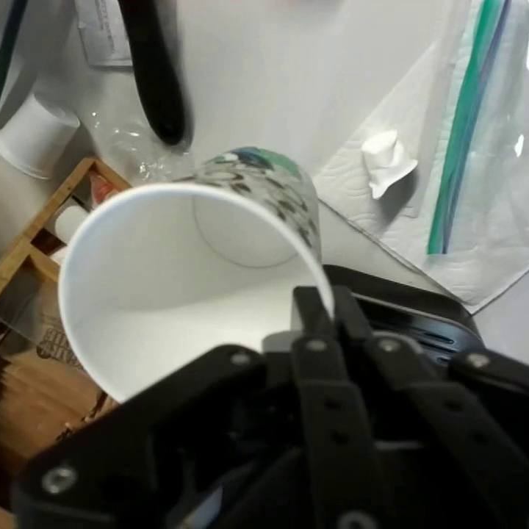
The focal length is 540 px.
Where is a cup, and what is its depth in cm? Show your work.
Location: (30, 142)
Opposite edges: (12, 165), (66, 108)
Span in pixels = √((66 - 12)² + (165 - 108)²) = 79 px
Real span ≈ 5.4 cm
Distance from the camera = focal length · real span / span in pixels = 540 · 5.4 / 79 = 36.9 cm
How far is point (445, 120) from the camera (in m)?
0.371
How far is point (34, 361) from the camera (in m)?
0.290
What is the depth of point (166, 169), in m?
0.413
